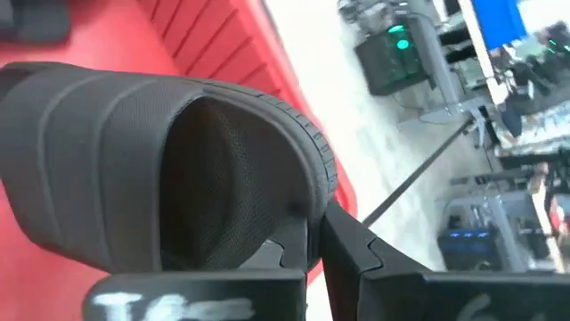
Point (x=322, y=48): less than 90 centimeters from camera? Return JSON. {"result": false}
distance from camera to point (x=199, y=67) in centimetres? Return JSON. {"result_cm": 42.3}
Estimate how far from the lens point (x=350, y=48) is. Use centimetres. Return JSON. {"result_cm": 251.0}
For point (x=442, y=18) and point (x=253, y=234), how much farther from the camera is the first in centimetres? Return JSON. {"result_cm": 231.8}
Is the gap between the camera and point (x=131, y=240) smaller than 10 centimeters? Return JSON. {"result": false}
How far is point (x=350, y=48) from point (x=253, y=234) in centimetres? Return JSON. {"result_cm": 266.0}
Report the depth value at point (x=26, y=246). Use centimetres. Return JSON. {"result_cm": 32.3}
